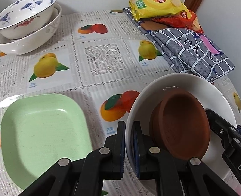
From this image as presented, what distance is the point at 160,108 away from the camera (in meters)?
0.10

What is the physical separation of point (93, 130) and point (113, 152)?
0.439 feet

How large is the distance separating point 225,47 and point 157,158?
2.021ft

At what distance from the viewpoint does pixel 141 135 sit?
9.4 centimetres

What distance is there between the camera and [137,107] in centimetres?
10.5

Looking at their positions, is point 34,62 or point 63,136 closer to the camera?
point 63,136

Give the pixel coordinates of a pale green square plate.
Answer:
(44,135)

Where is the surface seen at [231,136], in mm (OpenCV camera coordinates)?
(103, 38, 86)

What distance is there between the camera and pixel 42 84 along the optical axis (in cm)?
22.0

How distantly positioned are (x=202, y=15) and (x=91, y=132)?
26.96 inches

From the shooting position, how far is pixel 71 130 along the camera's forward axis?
0.619 feet

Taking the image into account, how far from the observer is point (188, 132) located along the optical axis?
120mm

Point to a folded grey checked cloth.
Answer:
(190, 51)

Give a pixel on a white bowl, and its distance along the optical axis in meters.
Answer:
(183,84), 0.132 meters

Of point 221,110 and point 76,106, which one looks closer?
point 221,110

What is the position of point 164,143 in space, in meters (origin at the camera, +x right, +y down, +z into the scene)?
(0.033, 0.035, 0.091)

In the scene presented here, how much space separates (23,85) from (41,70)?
49 millimetres

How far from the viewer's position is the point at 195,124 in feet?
0.40

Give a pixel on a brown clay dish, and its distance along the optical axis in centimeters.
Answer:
[183,124], 12.3 centimeters

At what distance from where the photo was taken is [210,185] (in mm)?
47

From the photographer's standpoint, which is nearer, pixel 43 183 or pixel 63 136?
pixel 43 183
